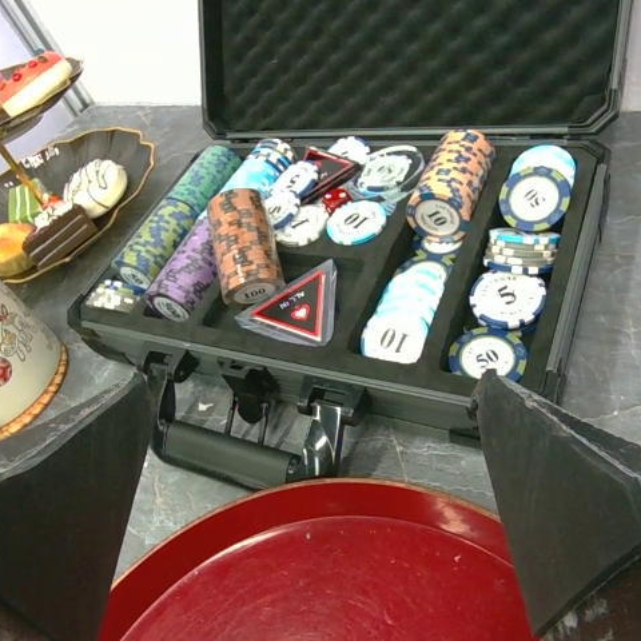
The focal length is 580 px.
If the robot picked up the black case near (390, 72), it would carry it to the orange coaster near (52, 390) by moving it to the left in the frame.
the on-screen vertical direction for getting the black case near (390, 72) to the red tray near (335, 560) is down
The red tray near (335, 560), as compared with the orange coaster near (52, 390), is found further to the right in the image.
